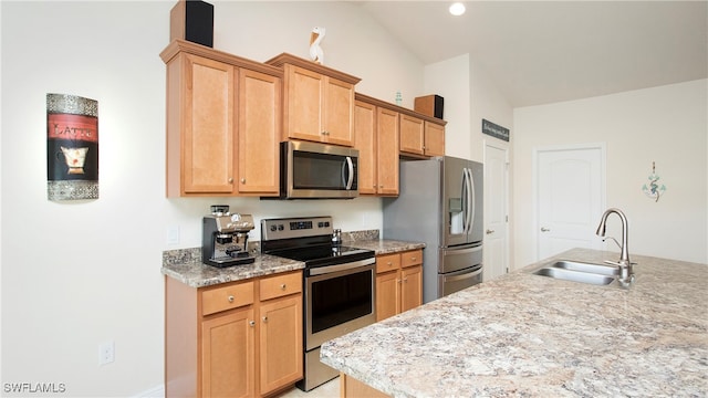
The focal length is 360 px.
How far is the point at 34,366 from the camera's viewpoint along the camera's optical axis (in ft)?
6.15

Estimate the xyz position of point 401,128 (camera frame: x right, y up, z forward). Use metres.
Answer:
(0.48, 0.72, 3.69)

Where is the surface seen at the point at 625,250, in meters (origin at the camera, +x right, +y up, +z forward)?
(1.57, -0.30, 2.07)

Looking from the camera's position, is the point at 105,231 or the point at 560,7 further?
the point at 560,7

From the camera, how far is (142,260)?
2215 mm

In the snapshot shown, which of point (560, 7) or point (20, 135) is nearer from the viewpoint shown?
point (20, 135)

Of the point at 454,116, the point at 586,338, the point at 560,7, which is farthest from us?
the point at 454,116

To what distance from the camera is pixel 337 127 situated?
2.91m

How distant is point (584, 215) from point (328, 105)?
12.7 feet

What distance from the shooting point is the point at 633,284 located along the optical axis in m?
1.76

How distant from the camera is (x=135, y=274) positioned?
219cm

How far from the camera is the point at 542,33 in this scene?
144 inches

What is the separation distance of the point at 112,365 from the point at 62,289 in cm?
54

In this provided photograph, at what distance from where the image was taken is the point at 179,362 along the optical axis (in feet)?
6.94

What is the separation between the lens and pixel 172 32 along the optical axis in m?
2.28

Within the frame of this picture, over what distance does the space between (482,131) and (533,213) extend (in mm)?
1586

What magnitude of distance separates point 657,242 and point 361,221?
3502 mm

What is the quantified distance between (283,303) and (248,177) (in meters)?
0.86

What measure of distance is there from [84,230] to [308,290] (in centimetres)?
134

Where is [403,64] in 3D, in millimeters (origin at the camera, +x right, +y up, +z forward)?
(585, 1597, 4254)

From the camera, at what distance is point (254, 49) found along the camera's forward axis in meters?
2.81

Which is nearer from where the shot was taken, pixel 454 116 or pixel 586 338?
pixel 586 338

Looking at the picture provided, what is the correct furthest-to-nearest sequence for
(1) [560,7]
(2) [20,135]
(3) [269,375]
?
(1) [560,7]
(3) [269,375]
(2) [20,135]
